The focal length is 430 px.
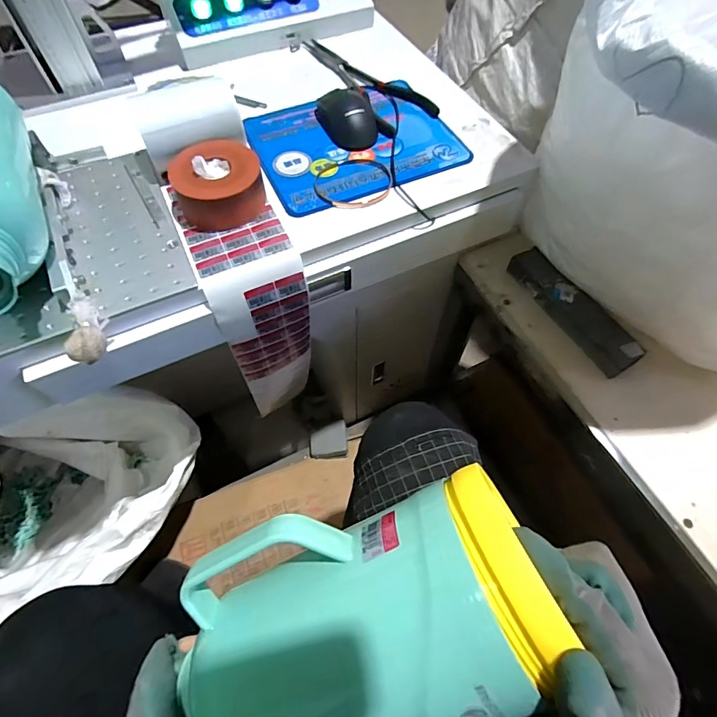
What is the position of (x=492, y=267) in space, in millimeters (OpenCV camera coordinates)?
(190, -129, 608)

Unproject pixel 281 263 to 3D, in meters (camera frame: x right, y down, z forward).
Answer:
(-0.085, -0.104, 0.473)

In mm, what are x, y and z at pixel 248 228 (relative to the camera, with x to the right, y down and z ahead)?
(-126, -149, 491)

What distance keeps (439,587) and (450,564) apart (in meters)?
0.013

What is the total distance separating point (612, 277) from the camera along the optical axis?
1.573 ft

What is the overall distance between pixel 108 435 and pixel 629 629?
866 millimetres

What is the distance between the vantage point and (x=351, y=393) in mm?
897

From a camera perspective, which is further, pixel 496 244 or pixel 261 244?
pixel 496 244

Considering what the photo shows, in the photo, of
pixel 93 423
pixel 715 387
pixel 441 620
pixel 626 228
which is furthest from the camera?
pixel 93 423

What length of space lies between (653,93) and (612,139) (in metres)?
0.074

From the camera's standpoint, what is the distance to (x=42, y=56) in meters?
0.565

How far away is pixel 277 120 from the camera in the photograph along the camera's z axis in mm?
579

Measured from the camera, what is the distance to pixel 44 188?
468 millimetres

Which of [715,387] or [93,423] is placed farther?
[93,423]

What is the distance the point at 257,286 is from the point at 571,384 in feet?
1.301

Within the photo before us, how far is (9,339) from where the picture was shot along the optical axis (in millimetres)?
408

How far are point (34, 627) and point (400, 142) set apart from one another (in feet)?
2.109

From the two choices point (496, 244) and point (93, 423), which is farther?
point (93, 423)

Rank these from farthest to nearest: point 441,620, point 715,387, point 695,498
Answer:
1. point 715,387
2. point 695,498
3. point 441,620

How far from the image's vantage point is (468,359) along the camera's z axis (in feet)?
3.918

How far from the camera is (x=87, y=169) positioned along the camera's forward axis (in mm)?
532

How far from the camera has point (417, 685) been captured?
22.2 cm

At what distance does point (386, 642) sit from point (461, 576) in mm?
54
